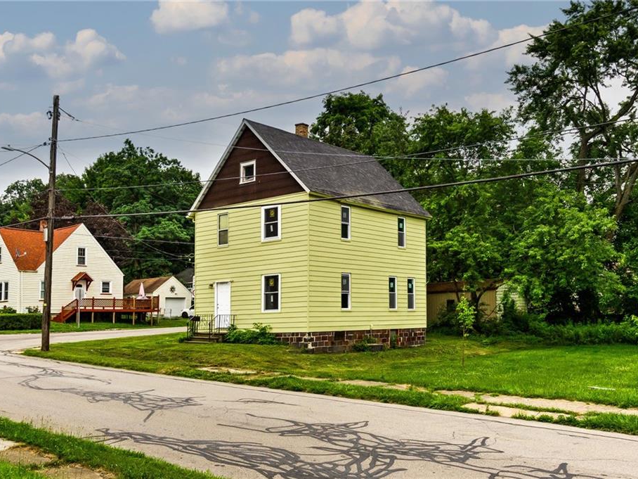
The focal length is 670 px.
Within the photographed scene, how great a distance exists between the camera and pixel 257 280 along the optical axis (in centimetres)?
2721

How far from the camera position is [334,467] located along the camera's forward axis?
804 cm

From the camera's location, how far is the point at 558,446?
30.6 feet

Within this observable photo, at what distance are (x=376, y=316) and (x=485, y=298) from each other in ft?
44.2

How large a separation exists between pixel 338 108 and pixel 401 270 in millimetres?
33212

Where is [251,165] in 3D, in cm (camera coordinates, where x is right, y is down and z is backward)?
(-286, -312, -2827)

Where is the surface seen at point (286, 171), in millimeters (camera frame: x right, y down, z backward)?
(-1297, -2703, -26559)

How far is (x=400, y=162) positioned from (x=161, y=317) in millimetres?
29921

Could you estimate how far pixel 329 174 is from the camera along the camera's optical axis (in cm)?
2851

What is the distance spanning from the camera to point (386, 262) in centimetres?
2987

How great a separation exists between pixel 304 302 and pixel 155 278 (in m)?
43.3

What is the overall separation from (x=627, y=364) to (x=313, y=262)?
11312 mm

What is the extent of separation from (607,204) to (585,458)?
110 ft

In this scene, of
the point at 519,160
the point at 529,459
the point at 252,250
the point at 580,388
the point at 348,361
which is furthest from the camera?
the point at 519,160

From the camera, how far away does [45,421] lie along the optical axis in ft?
35.7

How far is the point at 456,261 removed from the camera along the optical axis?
3592 cm

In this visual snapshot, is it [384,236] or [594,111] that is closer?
[384,236]

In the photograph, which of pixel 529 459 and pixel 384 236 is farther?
pixel 384 236

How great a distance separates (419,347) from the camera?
29.6 meters

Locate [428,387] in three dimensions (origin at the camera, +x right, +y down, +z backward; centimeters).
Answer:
(250, 337, -1530)

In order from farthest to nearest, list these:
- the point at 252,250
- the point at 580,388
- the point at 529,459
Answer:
the point at 252,250, the point at 580,388, the point at 529,459

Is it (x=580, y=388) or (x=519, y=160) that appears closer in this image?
(x=580, y=388)

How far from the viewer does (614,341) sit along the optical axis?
107ft
